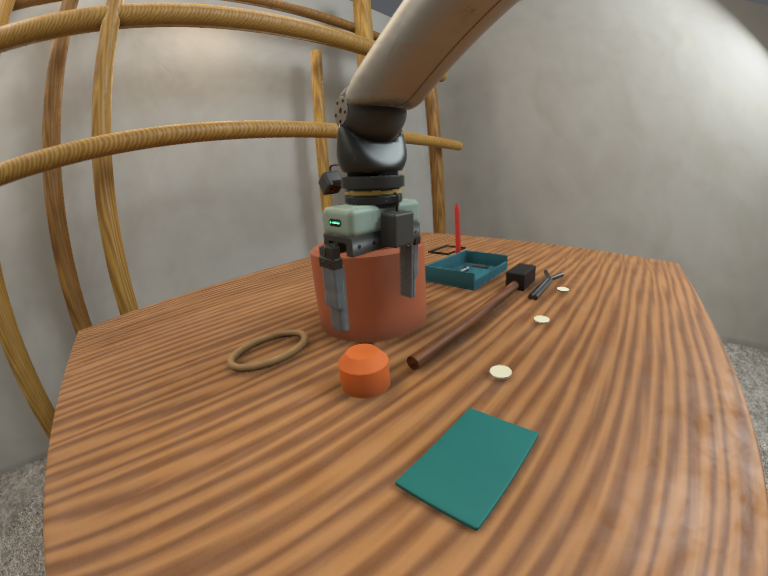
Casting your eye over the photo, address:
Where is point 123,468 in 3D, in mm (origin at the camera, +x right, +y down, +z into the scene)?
(-274, 190, 208)

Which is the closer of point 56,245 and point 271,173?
point 56,245

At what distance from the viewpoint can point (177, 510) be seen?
0.589 feet

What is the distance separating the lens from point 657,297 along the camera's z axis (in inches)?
20.02

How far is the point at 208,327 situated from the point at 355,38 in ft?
5.331

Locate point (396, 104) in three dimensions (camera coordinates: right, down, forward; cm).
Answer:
(1.2, -17.0, 25.5)

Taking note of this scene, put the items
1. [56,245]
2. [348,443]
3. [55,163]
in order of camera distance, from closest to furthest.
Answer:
1. [348,443]
2. [55,163]
3. [56,245]

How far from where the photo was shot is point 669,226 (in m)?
1.507

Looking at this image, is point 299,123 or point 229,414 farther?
point 299,123

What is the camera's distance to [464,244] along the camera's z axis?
1.132m

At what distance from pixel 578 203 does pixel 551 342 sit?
2.084 meters

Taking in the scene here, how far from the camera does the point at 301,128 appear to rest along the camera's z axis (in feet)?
3.539

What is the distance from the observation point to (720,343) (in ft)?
0.985

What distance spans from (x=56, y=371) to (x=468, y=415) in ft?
5.994

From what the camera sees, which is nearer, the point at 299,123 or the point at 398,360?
the point at 398,360

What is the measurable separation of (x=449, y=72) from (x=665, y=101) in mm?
1824

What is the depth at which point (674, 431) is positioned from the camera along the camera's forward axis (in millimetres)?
199

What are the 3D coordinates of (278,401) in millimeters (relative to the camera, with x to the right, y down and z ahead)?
(-125, 135, 340)

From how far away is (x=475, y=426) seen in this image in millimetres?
273

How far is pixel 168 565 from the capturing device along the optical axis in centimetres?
12.7

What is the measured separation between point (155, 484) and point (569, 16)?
302.4 cm

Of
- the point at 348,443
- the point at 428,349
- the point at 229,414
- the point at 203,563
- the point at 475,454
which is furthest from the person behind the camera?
the point at 428,349

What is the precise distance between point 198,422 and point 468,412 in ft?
0.994
